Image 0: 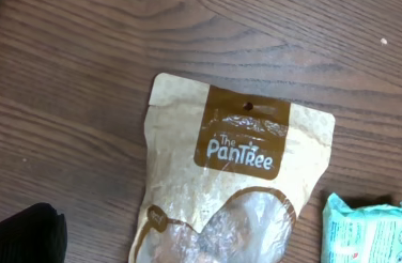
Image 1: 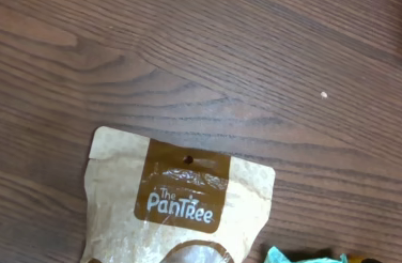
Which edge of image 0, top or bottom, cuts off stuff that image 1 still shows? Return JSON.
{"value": "top"}

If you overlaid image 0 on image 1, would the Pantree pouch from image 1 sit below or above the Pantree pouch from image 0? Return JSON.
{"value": "below"}

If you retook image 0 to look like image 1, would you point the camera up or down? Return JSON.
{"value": "up"}

